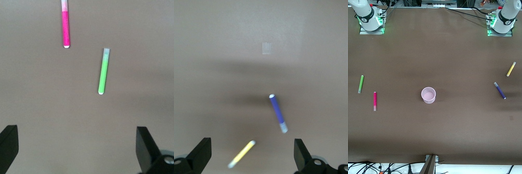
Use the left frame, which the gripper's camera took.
end effector line-up move for the magenta located at <64, 22> ... left by 6 centimetres, then up by 11 centimetres
fingertips to the magenta located at <64, 22> along approach axis ... 39 centimetres
